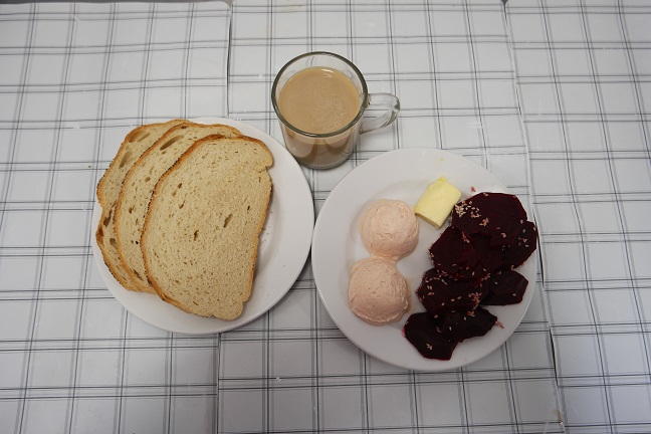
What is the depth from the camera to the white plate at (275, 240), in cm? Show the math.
Edges: (91, 225), (313, 225)
True size parallel to the image plane ≈ 21.9 cm
Size in pixels = 313 − 91 = 222 px
Focal length ≈ 430 px
Distance from the camera = focal length × true size ÷ size in pixels = 430 × 21.9 ÷ 222 = 42.4 cm
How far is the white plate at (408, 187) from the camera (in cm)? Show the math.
Edges: (311, 259), (538, 259)
True size parallel to the image plane ≈ 22.0 cm
Size in pixels = 538 − 311 = 227 px
Distance from the camera = focal length × true size ÷ size in pixels = 430 × 22.0 ÷ 227 = 41.7 cm
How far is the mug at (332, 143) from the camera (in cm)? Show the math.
Edges: (305, 167), (395, 95)
True size parallel to the image plane ≈ 11.0 cm
Size in pixels = √((395 − 305)² + (167 − 95)²) = 115 px
Distance from the camera = focal length × true size ÷ size in pixels = 430 × 11.0 ÷ 115 = 41.1 cm
